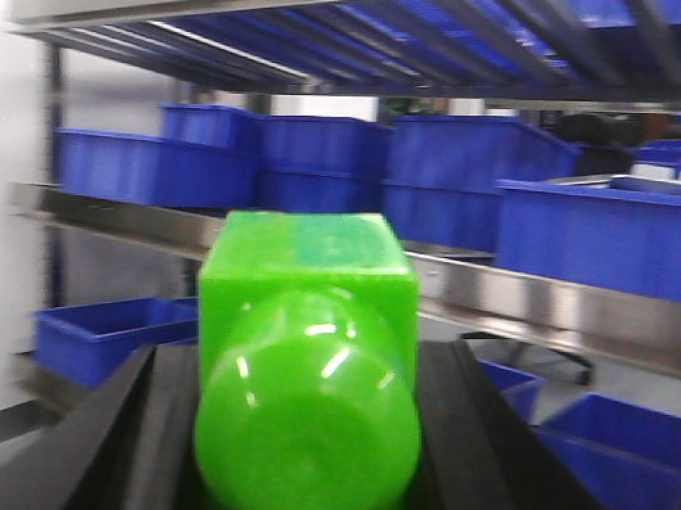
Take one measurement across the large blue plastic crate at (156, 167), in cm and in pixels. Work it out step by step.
Actual size ≈ 16.8 cm
Opposite edges: (151, 204), (161, 137)
Apparent size = √((161 - 151)² + (204 - 137)²) = 68 px
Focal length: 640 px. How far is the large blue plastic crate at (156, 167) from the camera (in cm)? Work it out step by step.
Distance = focal length · actual size / apparent size = 640 · 16.8 / 68 = 158.1 cm
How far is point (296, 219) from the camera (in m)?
0.117
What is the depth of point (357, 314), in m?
0.090
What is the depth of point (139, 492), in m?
0.084
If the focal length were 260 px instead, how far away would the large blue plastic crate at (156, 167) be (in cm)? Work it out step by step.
Distance = focal length · actual size / apparent size = 260 · 16.8 / 68 = 64.2 cm
